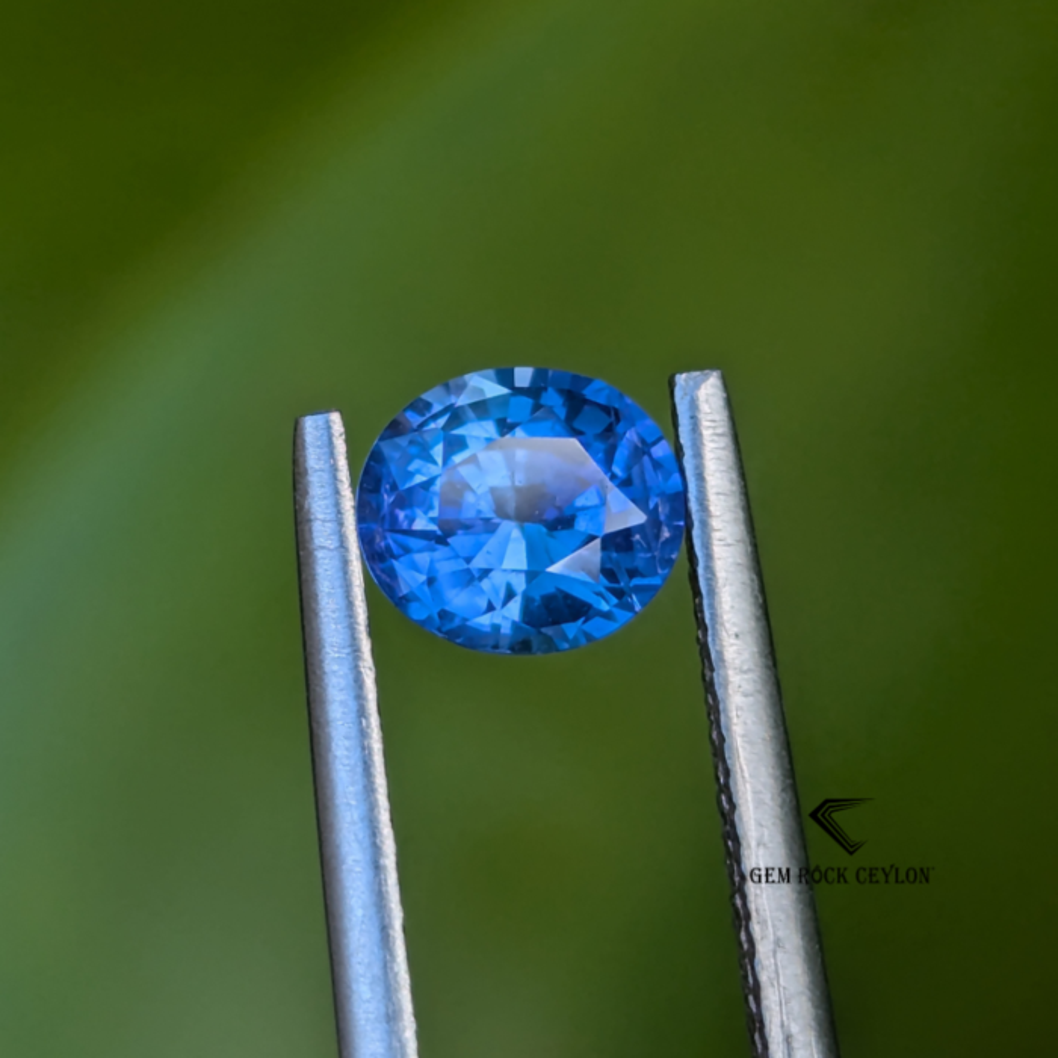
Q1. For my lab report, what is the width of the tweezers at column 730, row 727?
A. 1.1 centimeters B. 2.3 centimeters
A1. A.

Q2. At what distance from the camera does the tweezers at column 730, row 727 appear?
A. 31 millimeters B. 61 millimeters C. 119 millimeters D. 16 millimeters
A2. A.

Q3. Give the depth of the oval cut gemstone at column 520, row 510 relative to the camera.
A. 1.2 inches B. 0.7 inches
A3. A.

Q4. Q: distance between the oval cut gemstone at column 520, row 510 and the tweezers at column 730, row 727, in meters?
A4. 0.006 meters

